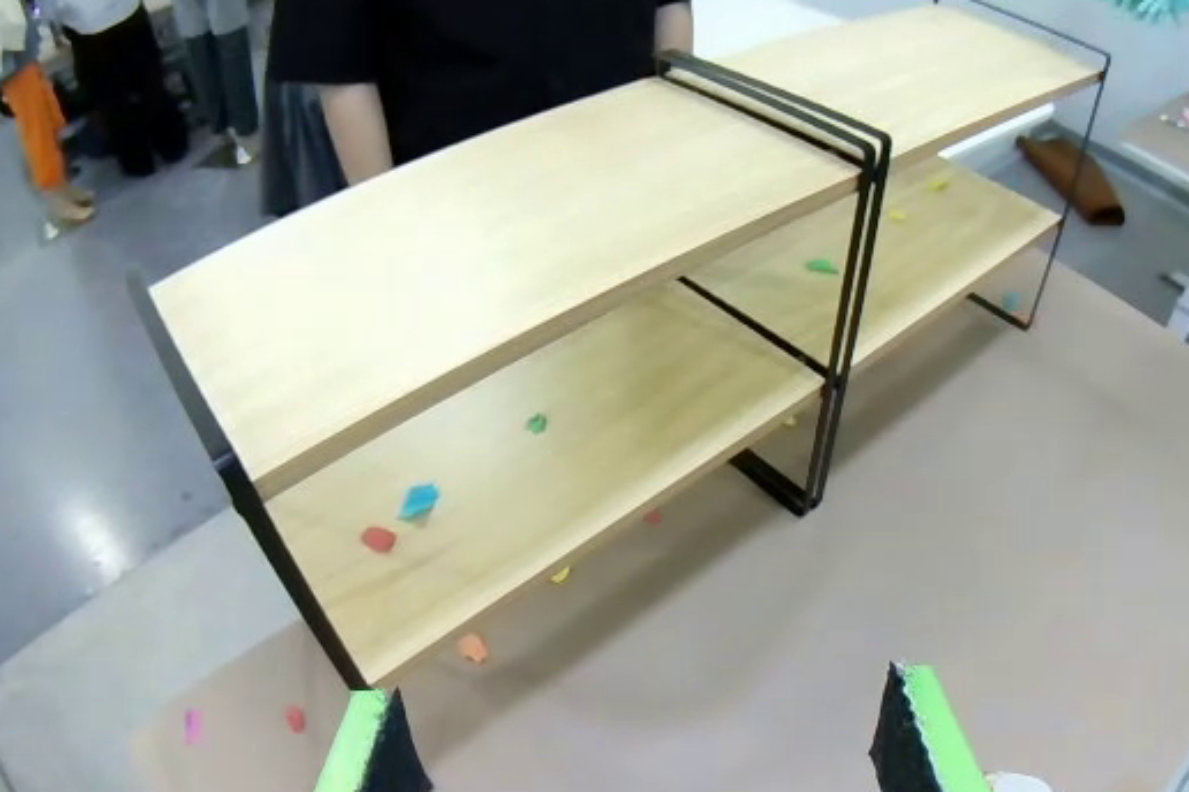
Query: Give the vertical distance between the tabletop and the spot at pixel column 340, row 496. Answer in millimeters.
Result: It's 164 mm up.
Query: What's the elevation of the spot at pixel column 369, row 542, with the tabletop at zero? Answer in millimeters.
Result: Its height is 163 mm.
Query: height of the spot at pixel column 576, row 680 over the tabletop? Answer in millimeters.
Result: Its height is 0 mm.
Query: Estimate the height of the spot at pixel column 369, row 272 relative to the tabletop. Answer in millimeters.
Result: It's 346 mm up.
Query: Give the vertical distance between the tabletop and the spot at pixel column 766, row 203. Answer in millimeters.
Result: Its height is 345 mm.
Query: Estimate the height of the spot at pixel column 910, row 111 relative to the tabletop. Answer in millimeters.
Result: It's 344 mm up.
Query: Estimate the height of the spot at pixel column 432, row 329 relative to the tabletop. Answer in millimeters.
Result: It's 345 mm up.
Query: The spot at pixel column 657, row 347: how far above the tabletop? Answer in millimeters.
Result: Its height is 160 mm.
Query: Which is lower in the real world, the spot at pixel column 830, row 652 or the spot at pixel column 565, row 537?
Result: The spot at pixel column 830, row 652 is lower.
